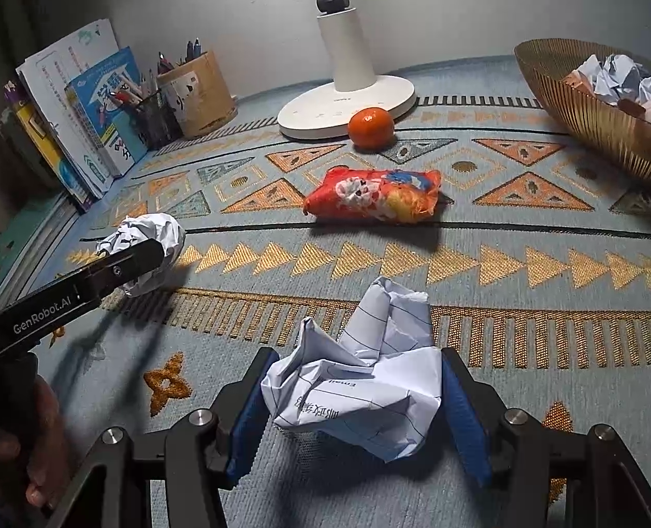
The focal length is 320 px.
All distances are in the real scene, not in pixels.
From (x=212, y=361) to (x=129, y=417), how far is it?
7.2 centimetres

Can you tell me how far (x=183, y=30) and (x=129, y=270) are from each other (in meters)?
0.464

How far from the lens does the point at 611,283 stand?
0.119 metres

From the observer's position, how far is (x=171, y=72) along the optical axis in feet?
1.178

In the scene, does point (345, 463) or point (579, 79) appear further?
point (579, 79)

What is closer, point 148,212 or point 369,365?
point 369,365

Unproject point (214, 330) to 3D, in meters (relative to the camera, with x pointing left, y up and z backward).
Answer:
(0.067, -0.039, -0.180)

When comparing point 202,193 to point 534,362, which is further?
point 202,193

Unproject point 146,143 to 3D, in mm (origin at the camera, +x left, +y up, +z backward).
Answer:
(346, 230, -512)

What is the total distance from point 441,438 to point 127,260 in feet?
0.598

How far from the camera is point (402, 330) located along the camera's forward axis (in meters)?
0.119

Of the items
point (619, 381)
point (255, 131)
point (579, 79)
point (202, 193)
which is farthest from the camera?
point (255, 131)

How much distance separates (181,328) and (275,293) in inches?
2.73

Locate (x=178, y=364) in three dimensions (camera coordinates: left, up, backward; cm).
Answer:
(8.9, -5.9, -17.1)

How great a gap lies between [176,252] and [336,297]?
11.7 centimetres

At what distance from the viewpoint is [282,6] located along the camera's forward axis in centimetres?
33.4

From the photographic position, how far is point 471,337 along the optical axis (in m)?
0.132

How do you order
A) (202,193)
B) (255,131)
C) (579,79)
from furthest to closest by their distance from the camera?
(255,131) → (202,193) → (579,79)

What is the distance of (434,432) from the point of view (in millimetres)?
110

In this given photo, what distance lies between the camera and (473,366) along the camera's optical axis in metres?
0.123

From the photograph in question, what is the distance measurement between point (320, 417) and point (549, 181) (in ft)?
0.698

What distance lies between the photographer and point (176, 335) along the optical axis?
7.36 inches

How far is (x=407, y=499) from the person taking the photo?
0.095 meters
